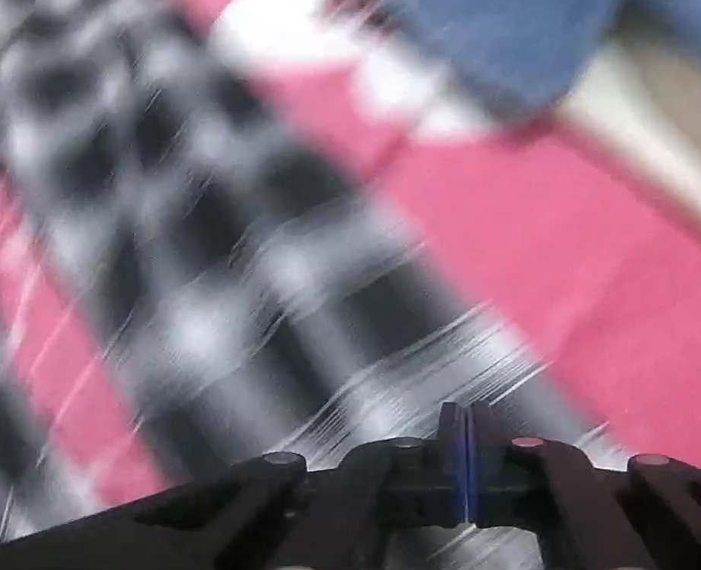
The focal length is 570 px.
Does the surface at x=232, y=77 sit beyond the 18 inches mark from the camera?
no
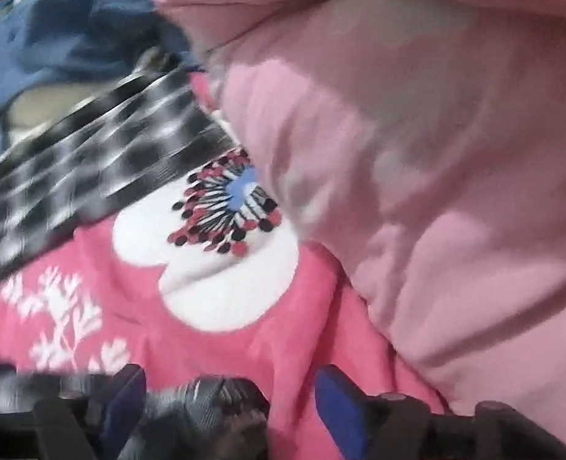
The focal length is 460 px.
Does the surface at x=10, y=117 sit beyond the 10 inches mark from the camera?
yes
